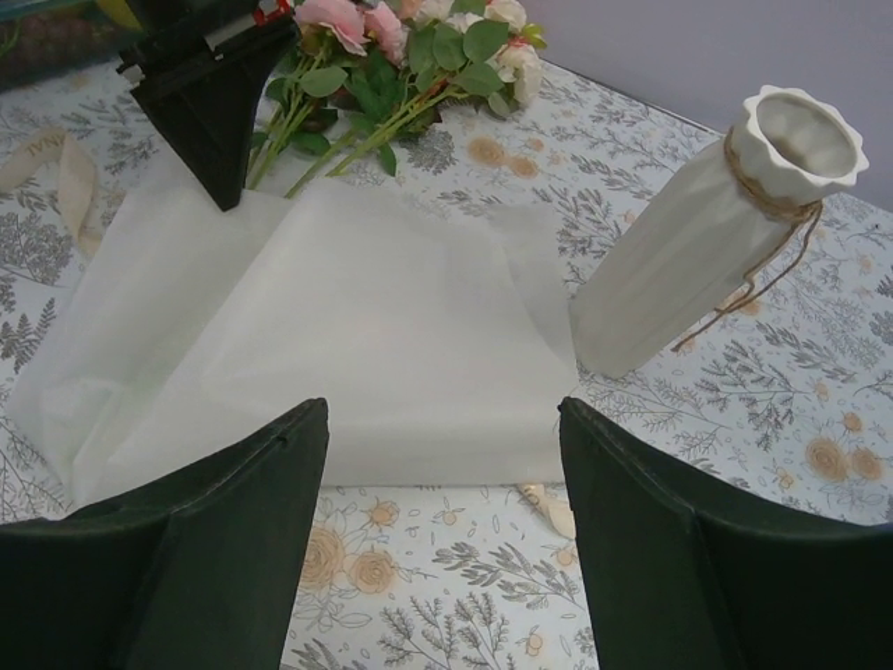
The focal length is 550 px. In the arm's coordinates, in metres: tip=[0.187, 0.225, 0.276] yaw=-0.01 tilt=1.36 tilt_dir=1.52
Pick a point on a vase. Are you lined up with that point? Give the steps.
Vase: at (687, 254)
Spot straight below the gripper: (380, 542)
Offset right in the picture ~ 0.166 m
Offset up in the picture ~ 0.147 m
Picture right, in the arm's axes = (cos(yaw), sin(yaw)) = (cos(-0.01), sin(-0.01)) = (1.000, -0.010)
Picture up, in the arm's axes = (-sin(yaw), cos(yaw)) = (0.010, 1.000)
Move = offset right * picture right + offset up * picture up = 0.166 * (1.000, -0.010) + 0.147 * (0.010, 1.000) = (0.167, 0.145) m
Target = tip + move = (0.187, 0.225) + (0.167, 0.145) = (0.354, 0.370) m
Length of the move = sqrt(0.167**2 + 0.145**2) = 0.221 m
Lined up (within 0.02 m)? 0.221 >= 0.02, so no
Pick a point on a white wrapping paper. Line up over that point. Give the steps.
White wrapping paper: at (147, 380)
Spot straight below the gripper: (380, 542)
Offset right in the picture ~ -0.164 m
Offset up in the picture ~ 0.093 m
Picture right, in the arm's axes = (cos(yaw), sin(yaw)) = (cos(-0.01), sin(-0.01)) = (1.000, -0.010)
Picture up, in the arm's axes = (-sin(yaw), cos(yaw)) = (0.010, 1.000)
Move = offset right * picture right + offset up * picture up = -0.164 * (1.000, -0.010) + 0.093 * (0.010, 1.000) = (-0.163, 0.095) m
Target = tip + move = (0.187, 0.225) + (-0.163, 0.095) = (0.024, 0.320) m
Length of the move = sqrt((-0.163)**2 + 0.095**2) = 0.189 m
Lined up to begin with (within 0.02 m)? 0.189 >= 0.02, so no
